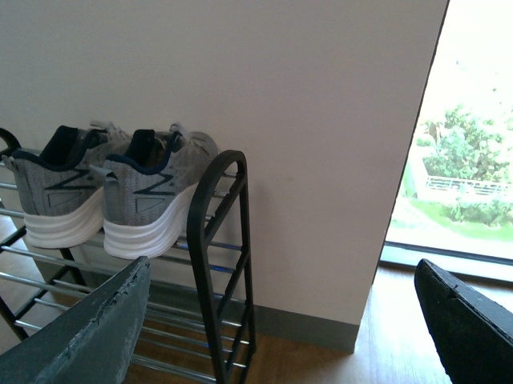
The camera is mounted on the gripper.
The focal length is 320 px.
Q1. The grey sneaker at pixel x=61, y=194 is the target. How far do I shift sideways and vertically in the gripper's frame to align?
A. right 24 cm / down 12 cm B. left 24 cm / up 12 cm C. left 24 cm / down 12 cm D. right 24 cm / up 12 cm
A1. C

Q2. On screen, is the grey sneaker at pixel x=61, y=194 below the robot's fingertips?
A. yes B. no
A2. B

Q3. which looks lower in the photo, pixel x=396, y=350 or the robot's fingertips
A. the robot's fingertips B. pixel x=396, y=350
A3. B

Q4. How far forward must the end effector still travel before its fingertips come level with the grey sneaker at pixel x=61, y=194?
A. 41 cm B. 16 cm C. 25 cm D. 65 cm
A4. C

